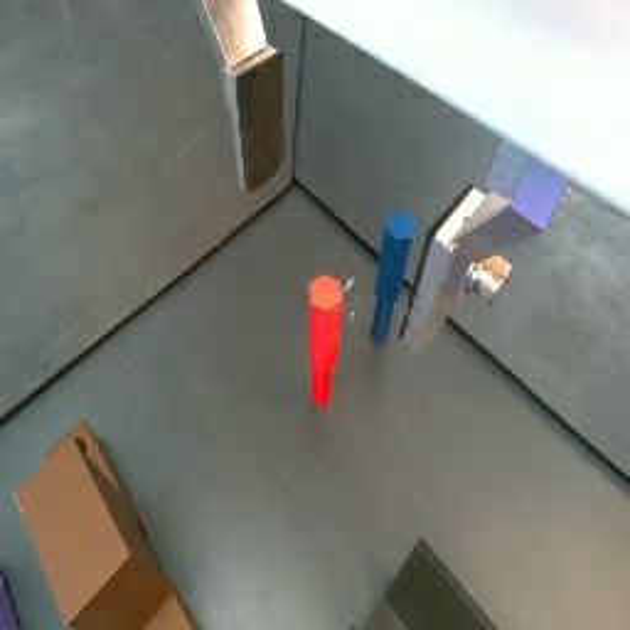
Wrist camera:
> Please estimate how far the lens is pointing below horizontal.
52 deg
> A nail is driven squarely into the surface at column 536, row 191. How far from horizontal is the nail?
7 deg
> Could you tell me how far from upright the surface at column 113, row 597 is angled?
0 deg
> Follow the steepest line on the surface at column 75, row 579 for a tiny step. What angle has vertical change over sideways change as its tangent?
1 deg
